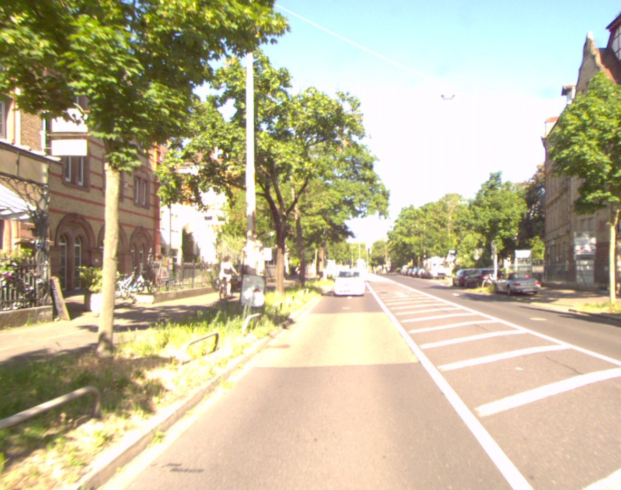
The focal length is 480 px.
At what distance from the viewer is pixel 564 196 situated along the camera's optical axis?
43310 millimetres

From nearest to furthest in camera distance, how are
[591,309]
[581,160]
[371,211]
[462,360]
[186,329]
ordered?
1. [462,360]
2. [186,329]
3. [581,160]
4. [591,309]
5. [371,211]

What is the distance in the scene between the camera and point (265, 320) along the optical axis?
1194cm

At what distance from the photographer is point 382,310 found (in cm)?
1769

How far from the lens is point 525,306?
19.6 meters

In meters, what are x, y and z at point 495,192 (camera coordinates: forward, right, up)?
(29.26, 11.76, 3.26)

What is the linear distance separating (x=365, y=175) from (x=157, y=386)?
117 ft

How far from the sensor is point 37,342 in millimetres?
9290

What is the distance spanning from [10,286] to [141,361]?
490cm

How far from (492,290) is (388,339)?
21.3 meters

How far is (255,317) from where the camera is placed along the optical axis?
40.3 feet

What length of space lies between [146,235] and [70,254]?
801 centimetres

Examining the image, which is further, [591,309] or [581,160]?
[591,309]

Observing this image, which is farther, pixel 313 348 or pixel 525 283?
pixel 525 283

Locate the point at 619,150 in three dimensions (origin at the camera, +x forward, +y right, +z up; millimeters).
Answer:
(15106, 10232, 3096)

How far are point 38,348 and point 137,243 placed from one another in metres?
21.9

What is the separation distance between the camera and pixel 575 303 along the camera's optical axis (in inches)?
768

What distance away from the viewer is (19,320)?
10339 millimetres

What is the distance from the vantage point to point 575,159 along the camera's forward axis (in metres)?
14.6

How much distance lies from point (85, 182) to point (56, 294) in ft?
47.4

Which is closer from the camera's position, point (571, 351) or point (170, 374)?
point (170, 374)

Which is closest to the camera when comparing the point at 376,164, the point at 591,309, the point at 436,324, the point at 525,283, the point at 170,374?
the point at 170,374

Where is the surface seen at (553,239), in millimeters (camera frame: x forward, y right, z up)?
(48100, 25672, 540)
